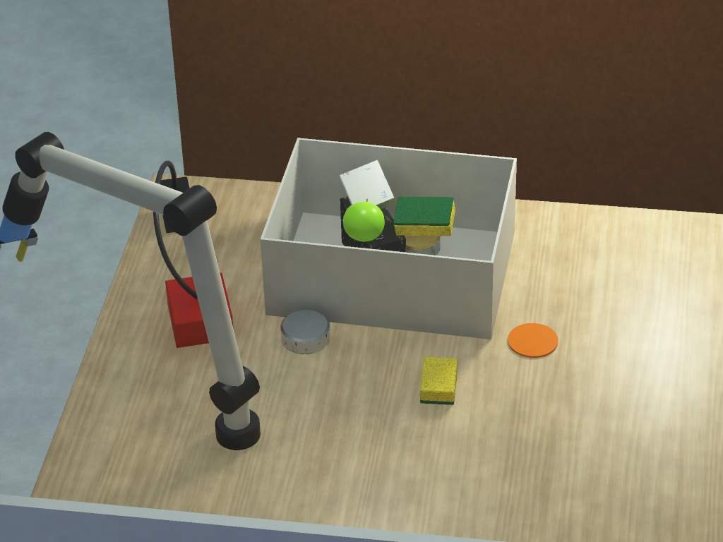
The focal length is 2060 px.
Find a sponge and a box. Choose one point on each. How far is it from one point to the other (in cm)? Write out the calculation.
Sponge: pixel (438, 380), depth ≈ 343.4 cm
Box: pixel (368, 185), depth ≈ 364.5 cm
Offset in the image plane ≈ 35.3 cm
Depth offset = 364.5 - 343.4 = 21.1 cm
Total distance = √(offset in the image plane² + depth offset²) = √(35.3² + 21.1²) = 41.1 cm
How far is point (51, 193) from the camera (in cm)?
533.4
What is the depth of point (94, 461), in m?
3.35
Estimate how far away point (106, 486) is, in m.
3.30
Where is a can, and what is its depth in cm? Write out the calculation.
Pixel: (305, 332)
Edges: (281, 332), (330, 332)
Span in the image = 330 - 281 = 49 px
True span ≈ 8.3 cm
Depth = focal length × true span / span in the image = 2060 × 8.3 / 49 = 348.9 cm
